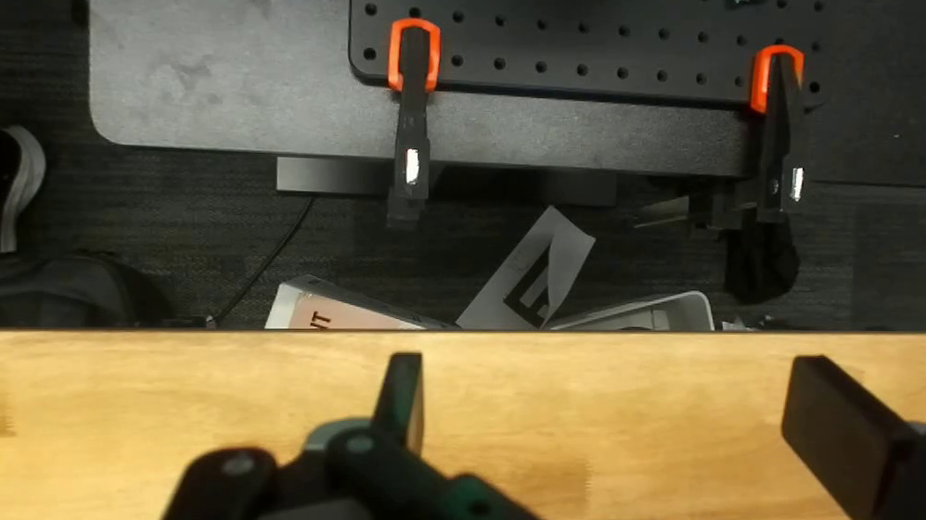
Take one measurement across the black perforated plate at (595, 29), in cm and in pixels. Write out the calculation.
Physical size ~ 35.5 cm
Opposite edges: (350, 33), (828, 33)
Size in the image = 828 - 350 = 478 px
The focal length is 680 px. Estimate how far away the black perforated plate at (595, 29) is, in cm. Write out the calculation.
Depth = focal length * physical size / size in the image = 680 * 35.5 / 478 = 50.5 cm
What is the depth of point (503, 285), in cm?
128.3
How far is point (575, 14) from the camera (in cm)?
48.8
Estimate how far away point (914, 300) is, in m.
1.45
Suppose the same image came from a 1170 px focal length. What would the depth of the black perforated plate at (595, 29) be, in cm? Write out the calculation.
Depth = focal length * physical size / size in the image = 1170 * 35.5 / 478 = 86.9 cm
